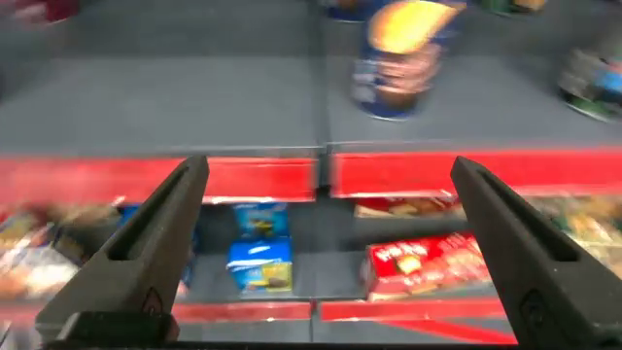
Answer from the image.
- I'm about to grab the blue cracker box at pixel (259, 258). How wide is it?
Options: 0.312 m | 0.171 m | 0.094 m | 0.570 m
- 0.094 m
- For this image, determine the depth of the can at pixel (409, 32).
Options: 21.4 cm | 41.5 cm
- 21.4 cm
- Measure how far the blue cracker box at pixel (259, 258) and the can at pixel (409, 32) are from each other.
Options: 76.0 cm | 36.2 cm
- 36.2 cm
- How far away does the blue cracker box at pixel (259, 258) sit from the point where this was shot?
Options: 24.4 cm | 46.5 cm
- 46.5 cm
